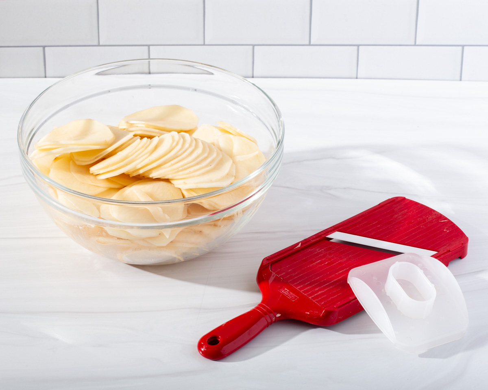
From where this photo was taken, how far away is the red mandoline slicer in metres? No need to be exact. Answer in JSON.

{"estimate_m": 0.61}

Depth reading at the spot at pixel <312, 158> in metres? No need to be exact. Answer in JSON.

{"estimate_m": 0.80}

How far from the red mandoline slicer at <330, 266> is the pale yellow potato slice at <146, 211> in metres? No need to be exact. Answer in JSON.

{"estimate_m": 0.17}

The sliced potato at <162, 119> vs the pale yellow potato slice at <146, 211>: is the first one nearer the camera? Answer in JSON.

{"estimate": false}

